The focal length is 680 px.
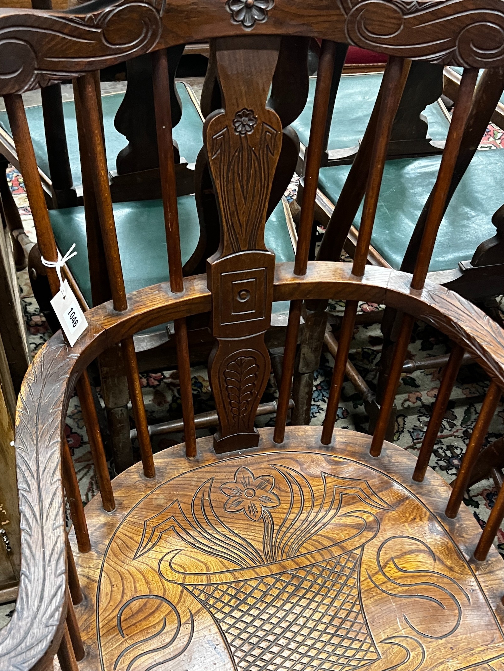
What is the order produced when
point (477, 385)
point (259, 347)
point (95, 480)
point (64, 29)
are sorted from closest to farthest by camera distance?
1. point (64, 29)
2. point (259, 347)
3. point (95, 480)
4. point (477, 385)

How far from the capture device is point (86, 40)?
70 cm

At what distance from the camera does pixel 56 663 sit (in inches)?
33.4

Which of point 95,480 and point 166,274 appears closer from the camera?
point 166,274

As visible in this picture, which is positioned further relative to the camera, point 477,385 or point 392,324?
point 477,385

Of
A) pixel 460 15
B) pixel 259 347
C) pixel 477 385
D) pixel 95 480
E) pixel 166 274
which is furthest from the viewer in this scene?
pixel 477 385

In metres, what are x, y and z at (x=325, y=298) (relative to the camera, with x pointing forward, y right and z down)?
(1.02, 0.11, -0.06)

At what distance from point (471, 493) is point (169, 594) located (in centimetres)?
101

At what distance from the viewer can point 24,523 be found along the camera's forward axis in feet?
2.22

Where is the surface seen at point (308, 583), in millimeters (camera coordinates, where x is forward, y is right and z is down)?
(958, 81, 355)

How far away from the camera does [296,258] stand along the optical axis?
98cm

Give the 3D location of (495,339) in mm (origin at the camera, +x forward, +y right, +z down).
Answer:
(909, 323, 6)

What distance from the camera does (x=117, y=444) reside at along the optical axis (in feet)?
4.55

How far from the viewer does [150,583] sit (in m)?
0.94

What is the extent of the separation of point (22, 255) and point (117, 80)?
0.73 m

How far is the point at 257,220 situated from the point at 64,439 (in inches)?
15.0

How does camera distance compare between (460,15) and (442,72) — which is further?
(442,72)

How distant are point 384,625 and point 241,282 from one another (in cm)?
51

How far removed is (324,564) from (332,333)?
1098 mm

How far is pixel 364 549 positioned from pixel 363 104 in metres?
1.33

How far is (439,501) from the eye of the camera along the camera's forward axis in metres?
1.07

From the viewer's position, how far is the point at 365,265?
3.28 feet

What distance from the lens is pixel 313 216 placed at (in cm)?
108
